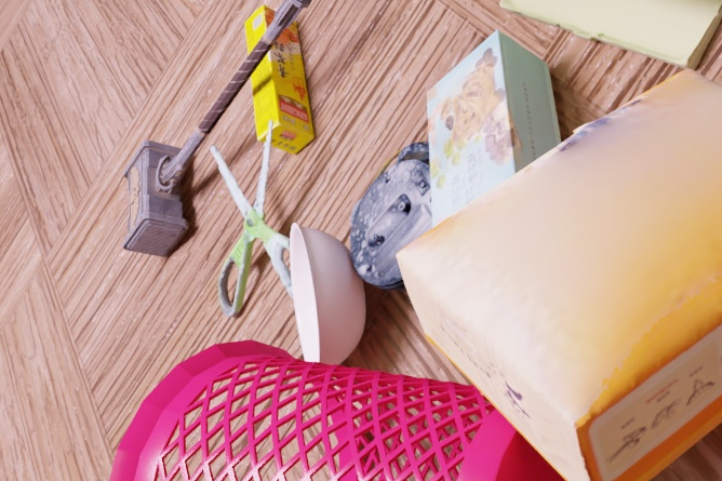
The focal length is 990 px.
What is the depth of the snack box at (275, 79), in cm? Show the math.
Opposite edges: (266, 6), (288, 153)
Actual size across the view ~ 13.2 cm
Size in the image = sqrt((288 - 266)**2 + (153 - 6)**2) = 149 px
Distance from the camera = focal length * actual size / size in the image = 990 * 13.2 / 149 = 87.7 cm
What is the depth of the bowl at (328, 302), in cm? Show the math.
Opposite edges: (323, 232), (333, 365)
Actual size across the view ~ 9.4 cm
Size in the image = sqrt((333 - 323)**2 + (365 - 232)**2) = 133 px
Distance from the camera = focal length * actual size / size in the image = 990 * 9.4 / 133 = 70.0 cm
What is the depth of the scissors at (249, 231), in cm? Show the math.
Opposite edges: (216, 148), (229, 317)
Actual size across the view ~ 13.8 cm
Size in the image = sqrt((229 - 216)**2 + (317 - 148)**2) = 169 px
Distance from the camera = focal length * actual size / size in the image = 990 * 13.8 / 169 = 80.8 cm
